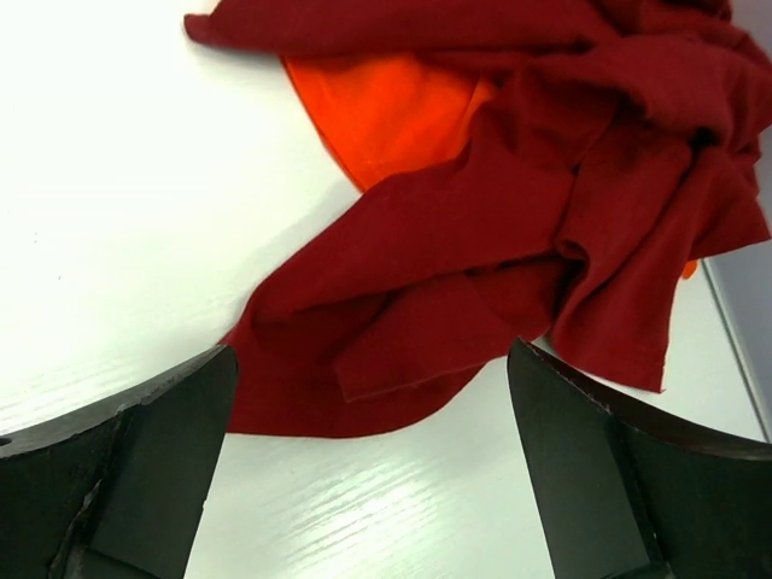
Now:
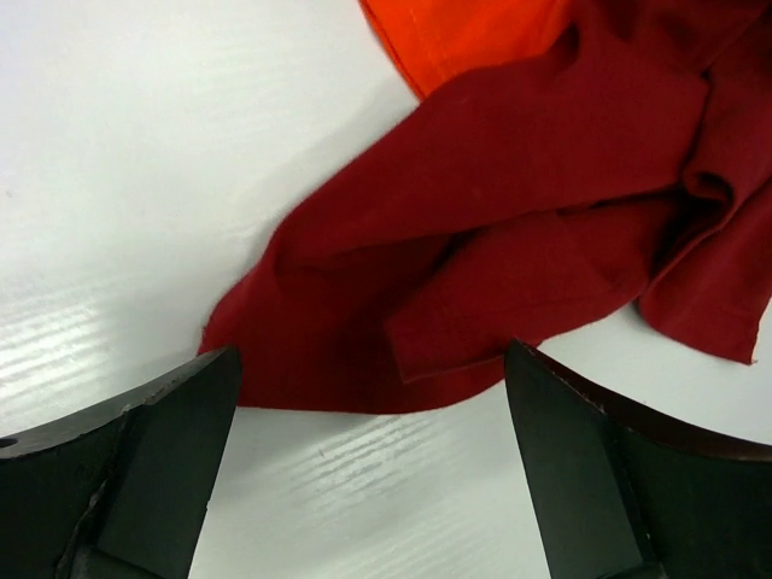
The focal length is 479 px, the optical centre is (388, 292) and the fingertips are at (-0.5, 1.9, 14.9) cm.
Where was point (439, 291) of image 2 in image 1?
[372, 336]
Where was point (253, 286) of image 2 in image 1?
[236, 337]
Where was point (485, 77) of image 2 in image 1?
[402, 180]
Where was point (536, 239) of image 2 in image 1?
[447, 294]
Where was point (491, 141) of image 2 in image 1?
[405, 226]
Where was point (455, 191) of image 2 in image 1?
[379, 262]
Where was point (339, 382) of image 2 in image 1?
[306, 412]
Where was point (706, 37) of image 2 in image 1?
[571, 143]
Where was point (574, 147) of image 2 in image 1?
[466, 227]
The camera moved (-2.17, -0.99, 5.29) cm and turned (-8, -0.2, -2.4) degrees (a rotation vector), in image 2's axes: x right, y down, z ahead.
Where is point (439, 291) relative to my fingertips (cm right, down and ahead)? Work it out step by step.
Match in image 1: (372, 336)
Lens distortion: small
Without the rotation = (372, 336) rotated by (8, 0.2, 2.4) degrees = (373, 268)
Disparity in x = 373 - 439 = -66 px
Pixels from centre = 373 - 388 = -15 px
Depth = (focal length * move right - pixels from centre * move ahead) / disparity = (479 * (-2.17) - (-15) * 5.29) / (-66) = (-1039.43 - (-79.35)) / (-66) = -960.08 / (-66) = 14.5 cm
Right of the camera = (x - centre x) * depth / focal length = (439 - 388) * 14.5 / 479 = 1.5 cm
Down from the camera = (y - centre y) * depth / focal length = (291 - 292) * 14.5 / 479 = 0.0 cm
Offset = (right, down, depth) - fingertips = (1.5, 0.0, 14.5) - (-0.5, 1.9, 14.9) = (2.0, -1.9, -0.4) cm
Is that point where the fingertips would close? maybe
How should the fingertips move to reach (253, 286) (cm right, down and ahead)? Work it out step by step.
Match in image 1: (236, 337)
Lens distortion: small
Without the rotation = (236, 337) rotated by (8, 0.2, 2.4) degrees = (238, 264)
Disparity in y = 264 - 286 = -22 px
Pixels from centre = 264 - 292 = -28 px
Depth = (focal length * move down - pixels from centre * move ahead) / disparity = (479 * (-0.99) - (-28) * 5.29) / (-22) = (-474.21 - (-148.12)) / (-22) = -326.09 / (-22) = 14.8 cm
Right of the camera = (x - centre x) * depth / focal length = (253 - 388) * 14.8 / 479 = -4.2 cm
Down from the camera = (y - centre y) * depth / focal length = (286 - 292) * 14.8 / 479 = -0.2 cm
Offset = (right, down, depth) - fingertips = (-4.2, -0.2, 14.8) - (-0.5, 1.9, 14.9) = (-3.7, -2.1, -0.1) cm
Is that point where the fingertips would close? no
